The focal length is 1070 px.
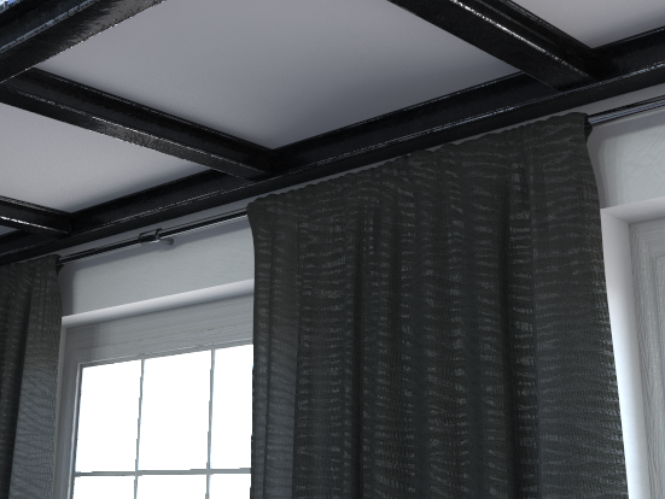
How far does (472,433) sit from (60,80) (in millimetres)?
1110

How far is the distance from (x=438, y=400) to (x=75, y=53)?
1.00 metres

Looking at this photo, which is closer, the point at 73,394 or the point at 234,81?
the point at 234,81

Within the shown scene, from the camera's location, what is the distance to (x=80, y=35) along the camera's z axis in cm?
185

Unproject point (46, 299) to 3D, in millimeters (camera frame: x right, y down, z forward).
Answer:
(-872, 153, 3231)

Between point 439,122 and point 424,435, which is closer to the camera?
point 424,435

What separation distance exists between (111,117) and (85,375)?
132 cm

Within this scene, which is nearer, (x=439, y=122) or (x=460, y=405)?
(x=460, y=405)

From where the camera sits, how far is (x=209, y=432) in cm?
295

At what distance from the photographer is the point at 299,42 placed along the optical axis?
206 centimetres

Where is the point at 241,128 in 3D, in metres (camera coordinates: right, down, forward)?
(-0.22, -0.29, 2.53)

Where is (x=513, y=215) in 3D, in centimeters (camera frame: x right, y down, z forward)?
(36, -7, 216)

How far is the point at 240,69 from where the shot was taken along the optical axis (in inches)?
86.2

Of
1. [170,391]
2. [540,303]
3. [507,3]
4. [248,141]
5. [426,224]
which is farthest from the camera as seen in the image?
[170,391]

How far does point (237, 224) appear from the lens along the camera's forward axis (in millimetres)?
2842

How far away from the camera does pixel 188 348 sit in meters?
3.08

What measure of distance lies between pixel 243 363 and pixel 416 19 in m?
1.28

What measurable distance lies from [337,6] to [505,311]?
0.67 metres

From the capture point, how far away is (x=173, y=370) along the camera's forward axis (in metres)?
3.13

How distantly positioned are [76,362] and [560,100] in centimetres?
192

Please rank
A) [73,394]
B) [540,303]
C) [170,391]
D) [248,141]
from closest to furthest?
[540,303]
[248,141]
[170,391]
[73,394]

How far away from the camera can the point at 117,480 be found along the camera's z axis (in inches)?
127

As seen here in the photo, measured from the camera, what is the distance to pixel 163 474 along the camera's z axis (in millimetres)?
3050
